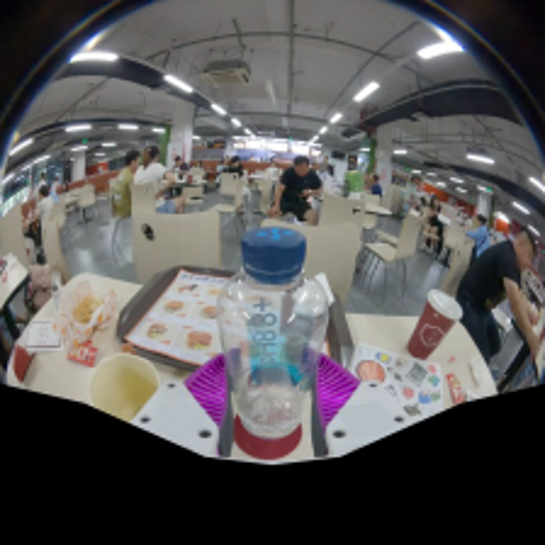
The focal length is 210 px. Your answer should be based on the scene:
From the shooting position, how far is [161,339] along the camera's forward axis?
322 mm

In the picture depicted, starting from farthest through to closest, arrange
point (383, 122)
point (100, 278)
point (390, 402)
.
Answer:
point (383, 122), point (100, 278), point (390, 402)

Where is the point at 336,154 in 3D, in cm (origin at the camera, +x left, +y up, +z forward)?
(-221.1, 409.3, 640.9)

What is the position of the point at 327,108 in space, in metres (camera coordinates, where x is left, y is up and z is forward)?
(-1.568, 4.788, 4.694)

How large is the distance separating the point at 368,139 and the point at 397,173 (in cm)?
157.9

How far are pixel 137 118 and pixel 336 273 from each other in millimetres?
7763

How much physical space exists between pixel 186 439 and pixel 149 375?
0.558 ft

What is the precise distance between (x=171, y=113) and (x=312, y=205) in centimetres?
621.3

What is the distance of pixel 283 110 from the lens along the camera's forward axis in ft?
17.49

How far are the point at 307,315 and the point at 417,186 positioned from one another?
26.779 feet

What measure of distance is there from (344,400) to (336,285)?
66.4cm

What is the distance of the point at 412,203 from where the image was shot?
5185 millimetres

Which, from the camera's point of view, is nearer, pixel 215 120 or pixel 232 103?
pixel 232 103

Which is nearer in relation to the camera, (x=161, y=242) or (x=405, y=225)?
(x=161, y=242)

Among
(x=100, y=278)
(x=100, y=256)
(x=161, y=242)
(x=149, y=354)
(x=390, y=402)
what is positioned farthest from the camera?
(x=100, y=256)

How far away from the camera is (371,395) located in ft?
0.26

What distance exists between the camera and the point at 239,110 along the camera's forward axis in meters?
5.41

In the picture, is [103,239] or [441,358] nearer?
[441,358]

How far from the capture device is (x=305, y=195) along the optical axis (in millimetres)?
2272

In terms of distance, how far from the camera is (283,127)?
634.3 cm

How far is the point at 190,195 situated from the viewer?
2.93 metres

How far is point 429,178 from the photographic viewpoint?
5902 millimetres

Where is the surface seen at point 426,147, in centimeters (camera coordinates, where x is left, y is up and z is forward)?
(-497.9, 403.5, 452.4)
